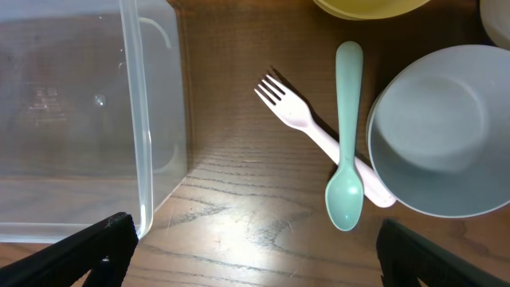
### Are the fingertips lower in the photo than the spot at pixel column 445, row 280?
No.

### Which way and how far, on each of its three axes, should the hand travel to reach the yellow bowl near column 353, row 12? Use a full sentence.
Your fingertips get to the yellow bowl if you move the hand 7.9 centimeters right, 8.0 centimeters up and 15.6 centimeters forward.

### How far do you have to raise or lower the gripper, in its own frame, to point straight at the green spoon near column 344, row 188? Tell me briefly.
It's 6.3 centimeters down in the gripper's frame.

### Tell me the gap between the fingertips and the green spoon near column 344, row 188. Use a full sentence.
The green spoon is located 16.0 centimeters from the end effector's fingertips.

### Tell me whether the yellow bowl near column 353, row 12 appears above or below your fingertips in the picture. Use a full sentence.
The yellow bowl near column 353, row 12 appears above the fingertips in the picture.

